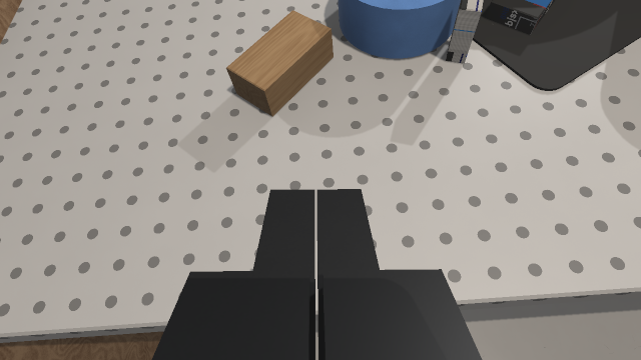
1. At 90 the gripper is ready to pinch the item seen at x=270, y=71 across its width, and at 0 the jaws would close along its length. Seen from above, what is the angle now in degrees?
50°
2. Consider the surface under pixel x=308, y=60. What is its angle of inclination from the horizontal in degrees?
90°
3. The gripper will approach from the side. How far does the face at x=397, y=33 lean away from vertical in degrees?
0°
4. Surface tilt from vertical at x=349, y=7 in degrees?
0°
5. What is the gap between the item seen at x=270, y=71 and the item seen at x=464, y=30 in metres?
0.095 metres
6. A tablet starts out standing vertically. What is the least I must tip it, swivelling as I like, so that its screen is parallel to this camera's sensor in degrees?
61°
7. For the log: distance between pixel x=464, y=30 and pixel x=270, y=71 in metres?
0.151 metres
